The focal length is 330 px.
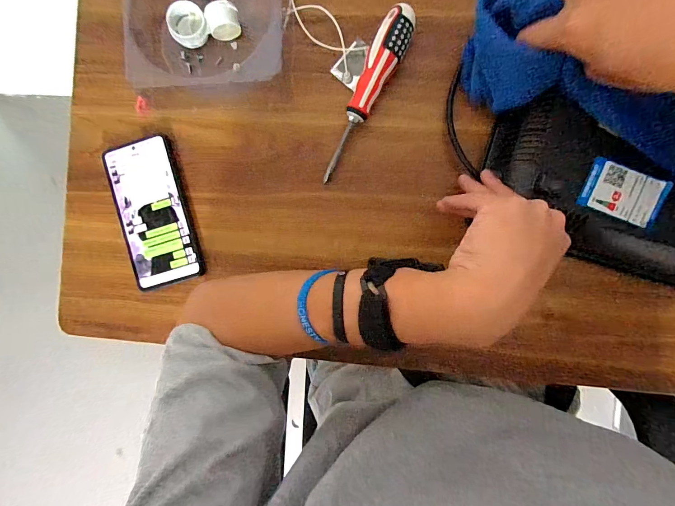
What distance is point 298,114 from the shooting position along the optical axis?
14.41 inches

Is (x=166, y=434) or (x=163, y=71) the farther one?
(x=163, y=71)

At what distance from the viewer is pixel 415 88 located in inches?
13.76

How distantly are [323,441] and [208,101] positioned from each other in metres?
0.368

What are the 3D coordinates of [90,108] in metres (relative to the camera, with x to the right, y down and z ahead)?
(-0.281, -0.164, 0.376)

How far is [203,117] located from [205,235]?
0.440 ft

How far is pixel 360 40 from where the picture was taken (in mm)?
357

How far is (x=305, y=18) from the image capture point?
35.7 centimetres

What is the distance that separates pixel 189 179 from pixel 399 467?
35.2cm

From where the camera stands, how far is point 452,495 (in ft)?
0.790

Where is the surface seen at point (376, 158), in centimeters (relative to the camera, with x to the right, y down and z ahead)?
(4.2, -10.0, 35.3)

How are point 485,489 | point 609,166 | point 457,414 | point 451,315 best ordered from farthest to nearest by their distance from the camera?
point 457,414 → point 609,166 → point 485,489 → point 451,315

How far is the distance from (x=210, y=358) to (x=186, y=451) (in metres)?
0.064

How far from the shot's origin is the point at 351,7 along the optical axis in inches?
14.16

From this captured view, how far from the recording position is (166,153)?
14.37 inches

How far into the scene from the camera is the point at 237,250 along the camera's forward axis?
36.9cm

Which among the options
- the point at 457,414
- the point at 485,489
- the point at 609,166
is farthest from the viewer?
the point at 457,414

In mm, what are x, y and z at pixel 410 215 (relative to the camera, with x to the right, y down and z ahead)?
(79, -41, 359)

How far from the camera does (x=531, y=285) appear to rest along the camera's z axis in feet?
0.722

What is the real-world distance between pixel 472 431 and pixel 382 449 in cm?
11.4

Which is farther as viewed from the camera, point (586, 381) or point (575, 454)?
point (586, 381)

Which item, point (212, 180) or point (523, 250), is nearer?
point (523, 250)

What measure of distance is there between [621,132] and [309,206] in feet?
0.956
